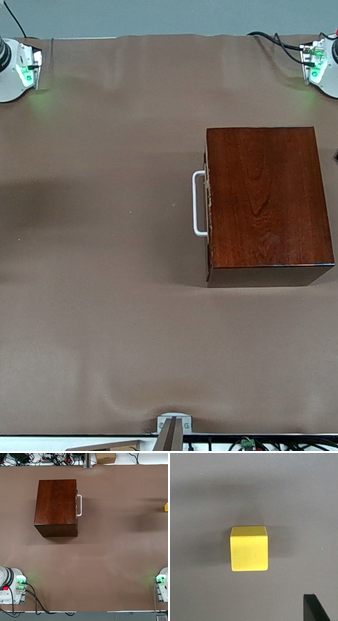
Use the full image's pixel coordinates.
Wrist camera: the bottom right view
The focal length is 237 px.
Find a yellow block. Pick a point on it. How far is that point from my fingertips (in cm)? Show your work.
Where the fingertips would meet: pixel (234, 599), depth ≈ 16.4 cm
Yellow block: pixel (249, 549), depth ≈ 30.5 cm
Ahead = object depth − fingertip depth = 30.5 − 16.4 = 14.1 cm
Right of the fingertips ≈ 1.0 cm
Down from the fingertips ≈ -1.3 cm
Total distance = √(ahead² + right² + down²) = √(14.1² + 1.0² + (-1.3)²) = 14.2 cm
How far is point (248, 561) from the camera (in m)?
0.31
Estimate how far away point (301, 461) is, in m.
0.33
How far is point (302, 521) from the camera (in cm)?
34.6
